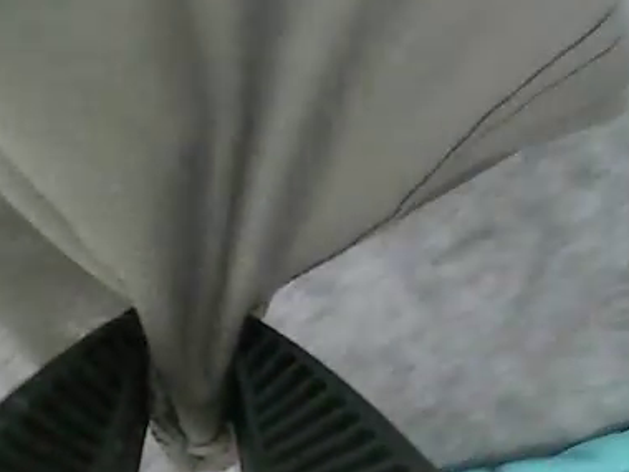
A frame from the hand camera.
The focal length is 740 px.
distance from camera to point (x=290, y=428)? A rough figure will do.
Approximately 10 cm.
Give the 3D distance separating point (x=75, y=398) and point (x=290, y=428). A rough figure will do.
Approximately 3 cm.
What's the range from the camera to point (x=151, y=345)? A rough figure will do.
Approximately 12 cm.
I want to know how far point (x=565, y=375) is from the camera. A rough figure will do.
Approximately 23 cm.
